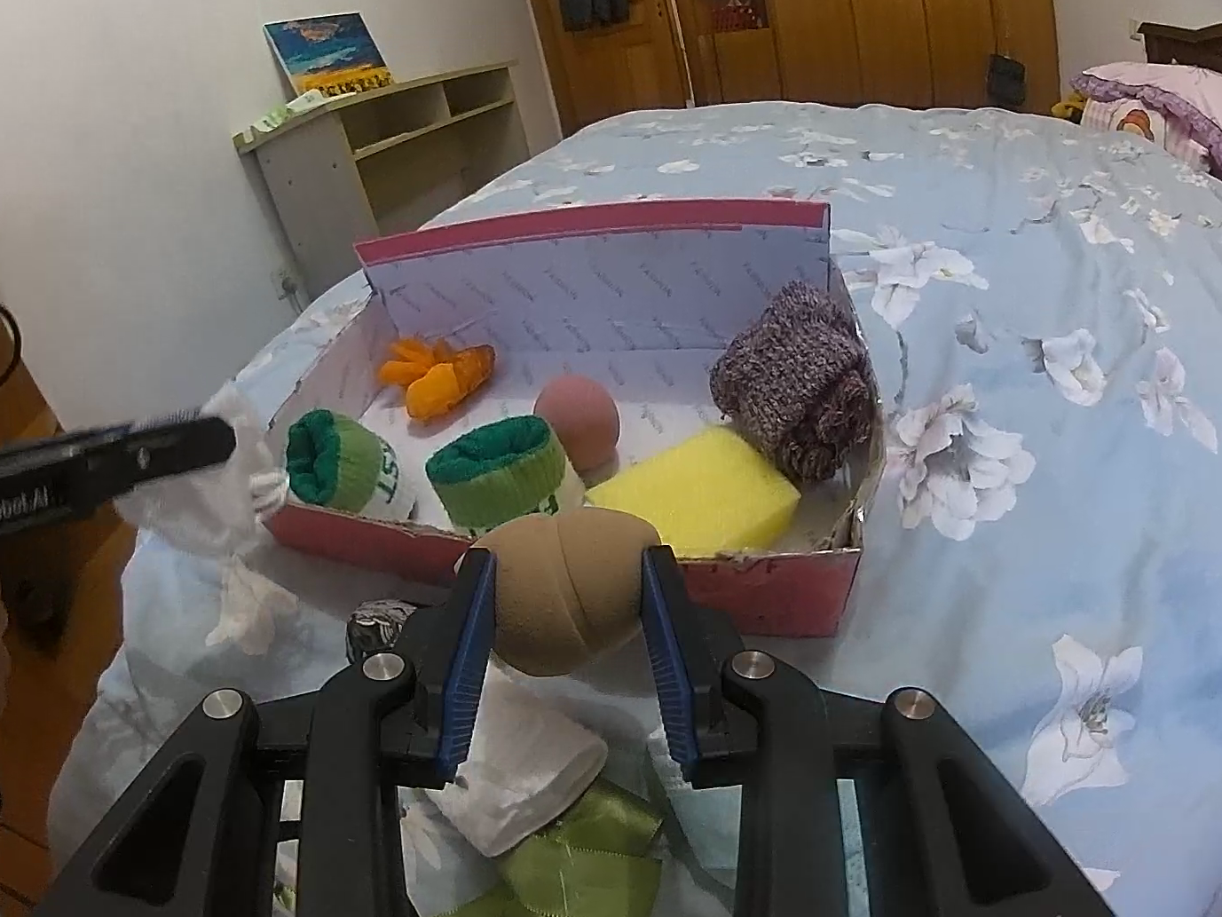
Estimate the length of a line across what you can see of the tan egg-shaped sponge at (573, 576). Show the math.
Physical span ≈ 3.4 cm
Opposite edges: (561, 511), (589, 659)
Apparent span = √((589 - 561)² + (659 - 511)²) = 151 px
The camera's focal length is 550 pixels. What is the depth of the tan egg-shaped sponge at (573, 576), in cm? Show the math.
Distance = focal length · physical span / apparent span = 550 · 3.4 / 151 = 12.4 cm
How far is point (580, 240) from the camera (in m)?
0.272
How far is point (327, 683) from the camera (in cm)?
6.8
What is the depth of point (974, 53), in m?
1.680
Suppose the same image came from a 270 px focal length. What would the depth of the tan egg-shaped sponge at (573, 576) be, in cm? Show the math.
Distance = focal length · physical span / apparent span = 270 · 3.4 / 151 = 6.1 cm
